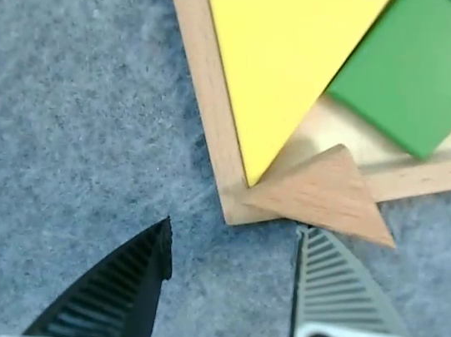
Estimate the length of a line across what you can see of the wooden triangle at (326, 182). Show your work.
True size ~ 2.3 cm
Edge pixels: (315, 225), (337, 144)
Apparent size = sqrt((337 - 315)**2 + (225 - 144)**2) = 84 px
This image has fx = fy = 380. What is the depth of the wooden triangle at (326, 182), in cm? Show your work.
Distance from the camera = focal length * true size / apparent size = 380 * 2.3 / 84 = 10.4 cm
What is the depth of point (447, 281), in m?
0.12
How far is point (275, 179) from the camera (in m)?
0.11
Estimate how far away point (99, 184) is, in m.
0.13
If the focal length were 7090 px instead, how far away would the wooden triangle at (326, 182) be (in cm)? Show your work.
Distance from the camera = focal length * true size / apparent size = 7090 * 2.3 / 84 = 194.1 cm
